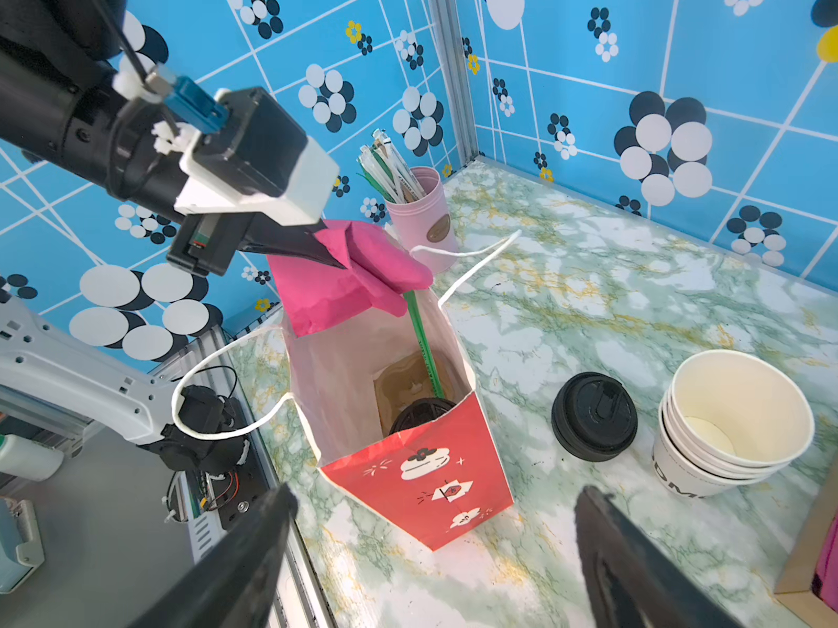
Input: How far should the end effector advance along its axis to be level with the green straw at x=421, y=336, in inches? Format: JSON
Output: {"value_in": 11.5}
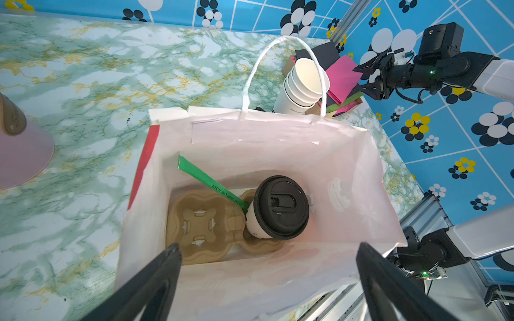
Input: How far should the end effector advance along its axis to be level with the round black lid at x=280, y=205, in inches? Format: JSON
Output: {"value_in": 5.2}
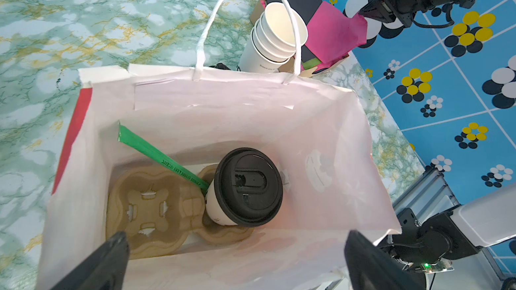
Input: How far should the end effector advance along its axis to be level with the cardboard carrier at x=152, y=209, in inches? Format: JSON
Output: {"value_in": 6.8}
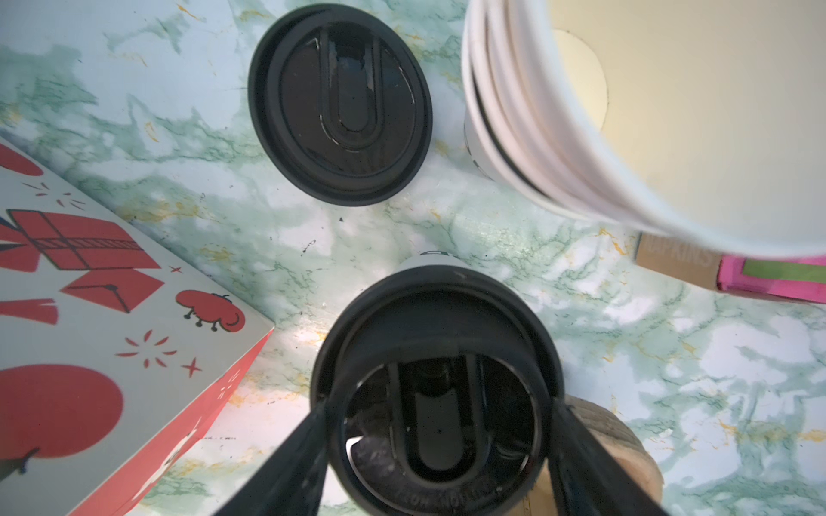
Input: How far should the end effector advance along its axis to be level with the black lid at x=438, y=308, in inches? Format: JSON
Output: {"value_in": 0.4}
